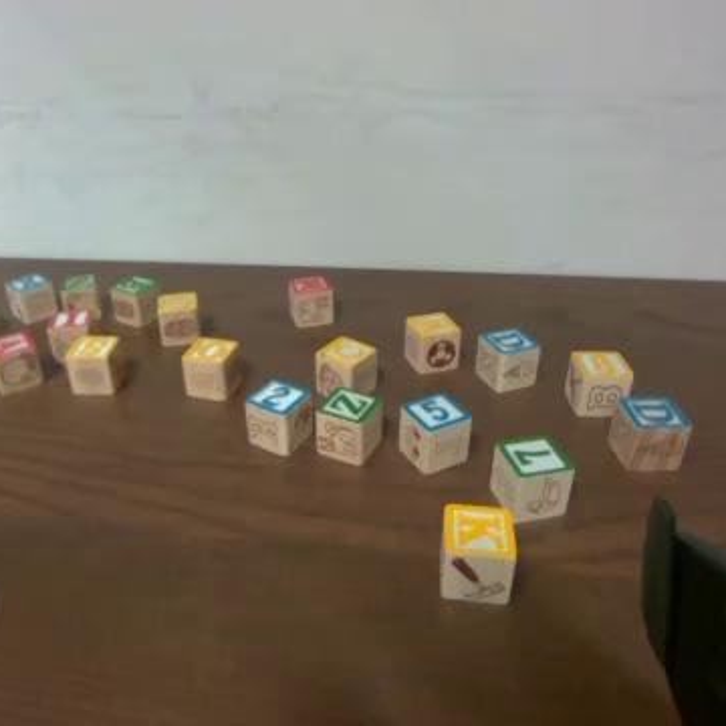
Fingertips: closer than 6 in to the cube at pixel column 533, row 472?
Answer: no
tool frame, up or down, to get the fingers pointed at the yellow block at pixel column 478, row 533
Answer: down
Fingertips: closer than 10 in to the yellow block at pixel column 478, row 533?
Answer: yes
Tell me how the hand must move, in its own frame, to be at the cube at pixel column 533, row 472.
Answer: 4.4 in to the right; 4.5 in down; 7.9 in forward
